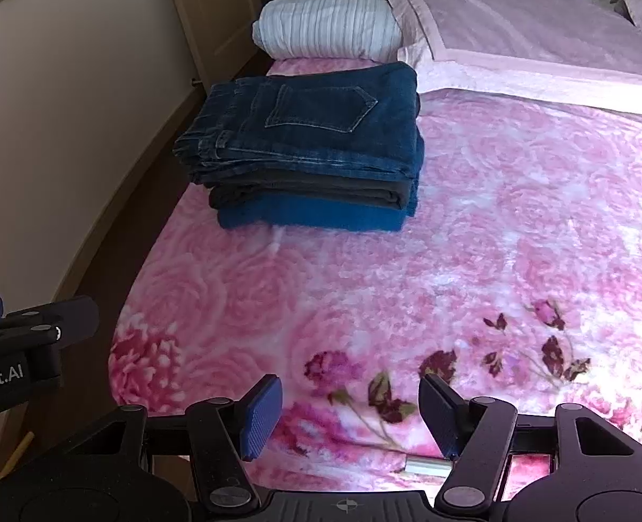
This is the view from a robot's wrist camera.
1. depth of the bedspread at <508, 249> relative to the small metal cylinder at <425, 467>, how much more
6.0in
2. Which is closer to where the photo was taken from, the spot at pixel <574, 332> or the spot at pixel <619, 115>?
the spot at pixel <574, 332>
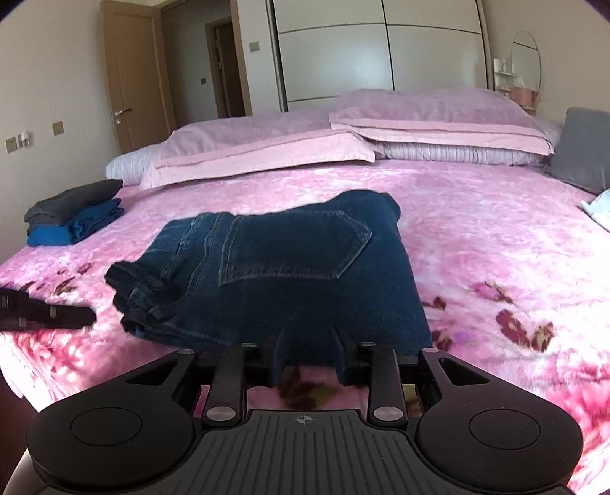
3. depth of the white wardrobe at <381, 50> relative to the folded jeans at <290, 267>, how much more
56.3in
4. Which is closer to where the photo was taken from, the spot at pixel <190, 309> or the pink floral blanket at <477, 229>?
the spot at pixel <190, 309>
